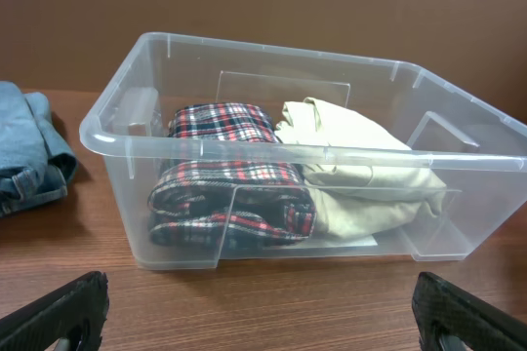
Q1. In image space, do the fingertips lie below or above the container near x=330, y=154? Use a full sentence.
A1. The fingertips appear below the container near x=330, y=154 in the picture.

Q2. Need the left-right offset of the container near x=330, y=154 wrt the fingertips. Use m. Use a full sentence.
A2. The lateral offset of the container near x=330, y=154 from the gripper fingertips is 0.044 m to the right.

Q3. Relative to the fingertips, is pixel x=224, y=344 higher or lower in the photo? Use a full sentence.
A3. Pixel x=224, y=344 is lower in the photo.

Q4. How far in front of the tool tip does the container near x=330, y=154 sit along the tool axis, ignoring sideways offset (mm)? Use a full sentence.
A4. To be level with the container near x=330, y=154, the gripper must still advance 120 mm.

